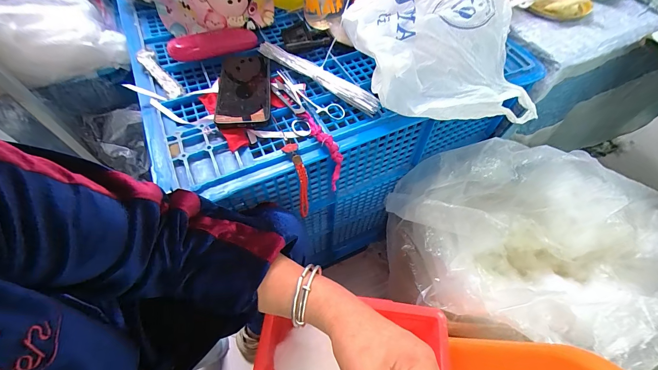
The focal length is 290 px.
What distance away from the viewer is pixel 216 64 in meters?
0.498

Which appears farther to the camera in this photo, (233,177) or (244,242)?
(233,177)

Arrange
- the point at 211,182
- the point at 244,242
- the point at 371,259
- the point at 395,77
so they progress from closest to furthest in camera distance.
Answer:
the point at 244,242, the point at 211,182, the point at 395,77, the point at 371,259

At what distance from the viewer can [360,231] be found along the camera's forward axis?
778 mm

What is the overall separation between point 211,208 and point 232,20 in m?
0.355

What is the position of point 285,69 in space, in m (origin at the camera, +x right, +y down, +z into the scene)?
(-0.074, -0.200, 0.507)

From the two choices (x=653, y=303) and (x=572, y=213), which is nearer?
(x=653, y=303)

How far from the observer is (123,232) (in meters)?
0.269

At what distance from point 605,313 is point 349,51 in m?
0.595

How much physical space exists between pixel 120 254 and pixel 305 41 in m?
0.455

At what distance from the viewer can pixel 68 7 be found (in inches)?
24.96

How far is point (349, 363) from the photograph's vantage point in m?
0.237

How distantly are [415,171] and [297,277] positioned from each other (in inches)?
13.54

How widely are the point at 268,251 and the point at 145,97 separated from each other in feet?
1.065

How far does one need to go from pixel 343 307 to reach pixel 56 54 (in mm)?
812

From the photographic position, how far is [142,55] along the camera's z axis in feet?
1.579

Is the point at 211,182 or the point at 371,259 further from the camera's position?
the point at 371,259

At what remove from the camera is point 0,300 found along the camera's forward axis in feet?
0.612

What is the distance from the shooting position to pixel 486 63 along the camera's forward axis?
0.408 metres

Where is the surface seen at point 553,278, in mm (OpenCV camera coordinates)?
(431, 179, 566)

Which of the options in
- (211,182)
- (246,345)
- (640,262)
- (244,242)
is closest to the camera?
(244,242)

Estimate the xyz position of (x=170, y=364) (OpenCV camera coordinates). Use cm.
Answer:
(-21.8, 24.8, 40.7)

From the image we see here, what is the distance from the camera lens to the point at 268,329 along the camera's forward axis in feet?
1.273
